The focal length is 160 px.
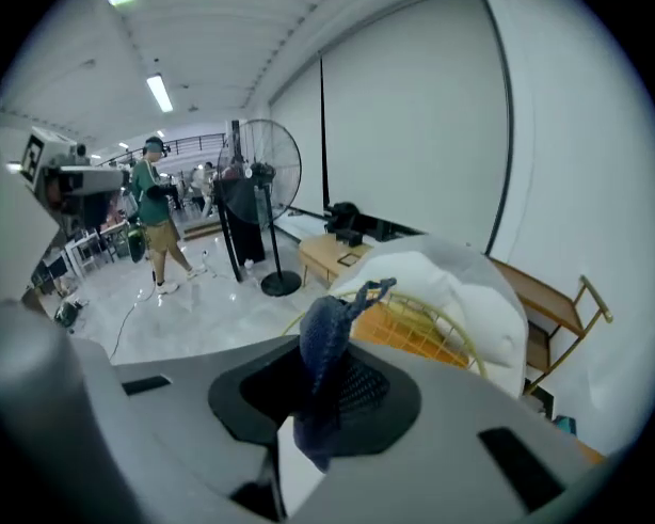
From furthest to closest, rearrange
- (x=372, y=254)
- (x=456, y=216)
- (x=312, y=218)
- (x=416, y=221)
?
(x=312, y=218), (x=416, y=221), (x=456, y=216), (x=372, y=254)

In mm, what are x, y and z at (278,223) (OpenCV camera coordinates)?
(-924, -731, 2931)

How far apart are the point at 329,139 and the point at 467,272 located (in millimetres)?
1841

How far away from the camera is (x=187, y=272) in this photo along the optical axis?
5.622ft

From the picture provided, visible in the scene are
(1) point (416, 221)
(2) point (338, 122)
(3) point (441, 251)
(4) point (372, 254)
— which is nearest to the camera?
(3) point (441, 251)

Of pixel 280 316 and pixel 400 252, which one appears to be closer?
pixel 400 252

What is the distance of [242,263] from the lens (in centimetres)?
175.6

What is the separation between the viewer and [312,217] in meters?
2.299

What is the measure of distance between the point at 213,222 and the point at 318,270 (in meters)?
3.514

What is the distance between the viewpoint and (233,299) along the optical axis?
1.359m

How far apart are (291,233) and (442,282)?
7.870 feet

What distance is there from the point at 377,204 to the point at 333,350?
4.801 ft

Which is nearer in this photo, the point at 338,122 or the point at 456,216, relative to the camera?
the point at 456,216

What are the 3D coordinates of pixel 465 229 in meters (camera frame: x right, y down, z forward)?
(0.902, -0.201, 0.855)

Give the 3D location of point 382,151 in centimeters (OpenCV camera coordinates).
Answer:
(45.7, -90.7, 112.4)

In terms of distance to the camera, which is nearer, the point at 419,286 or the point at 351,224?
the point at 419,286

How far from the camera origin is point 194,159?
3237 millimetres

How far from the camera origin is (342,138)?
1.371 metres

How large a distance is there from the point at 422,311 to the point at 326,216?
1.744 meters

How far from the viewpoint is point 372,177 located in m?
1.292

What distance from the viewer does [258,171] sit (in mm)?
1009

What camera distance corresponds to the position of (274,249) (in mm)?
1404

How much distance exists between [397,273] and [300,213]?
2325 millimetres
